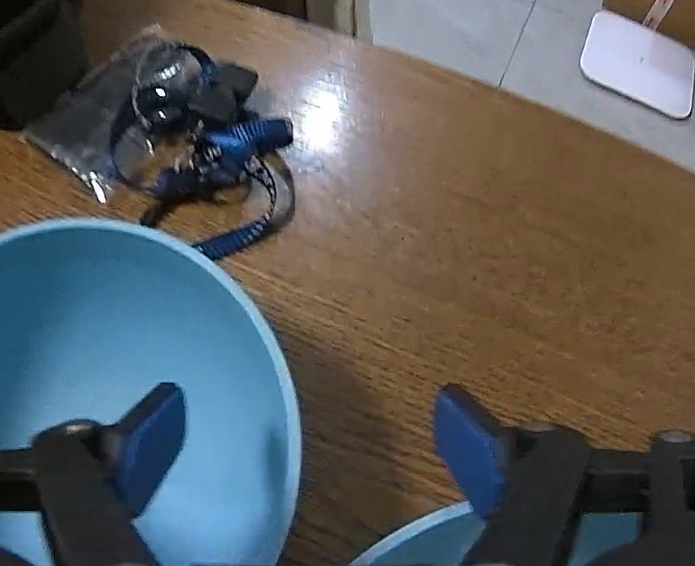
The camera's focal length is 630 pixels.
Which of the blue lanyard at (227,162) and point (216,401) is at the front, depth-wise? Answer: Point (216,401) is closest.
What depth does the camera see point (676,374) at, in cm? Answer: The depth is 25.5 centimeters.
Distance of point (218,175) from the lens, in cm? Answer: Its depth is about 27.9 centimeters.
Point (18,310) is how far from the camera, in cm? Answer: 20.4 centimeters.
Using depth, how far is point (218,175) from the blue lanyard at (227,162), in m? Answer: They're about 0.012 meters apart.
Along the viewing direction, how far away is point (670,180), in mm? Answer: It's roughly 304 millimeters from the lens.
